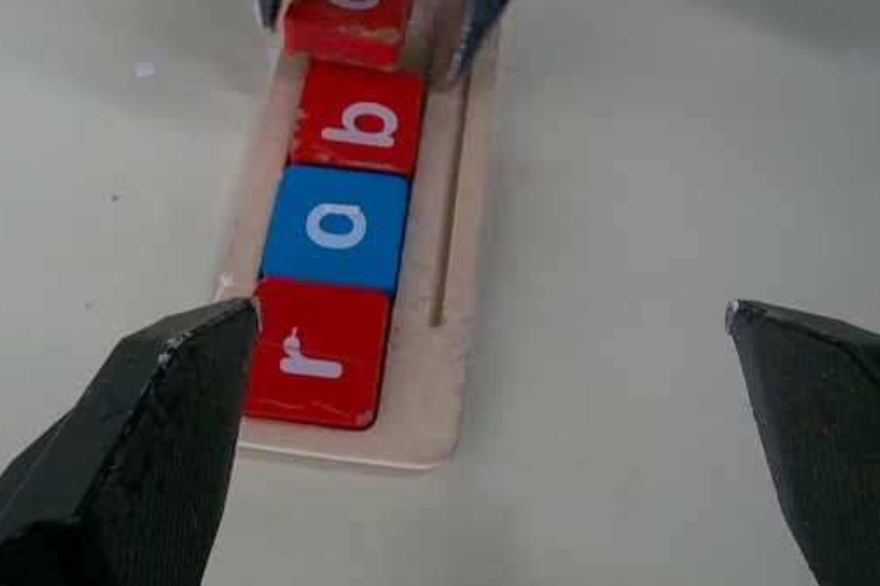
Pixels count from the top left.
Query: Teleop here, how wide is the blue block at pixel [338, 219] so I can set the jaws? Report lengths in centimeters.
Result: 3.1 cm
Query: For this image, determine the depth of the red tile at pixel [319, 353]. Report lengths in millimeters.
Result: 146 mm
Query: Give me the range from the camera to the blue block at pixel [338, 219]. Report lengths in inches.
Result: 6.3 in
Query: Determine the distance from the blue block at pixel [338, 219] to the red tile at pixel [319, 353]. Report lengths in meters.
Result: 0.033 m
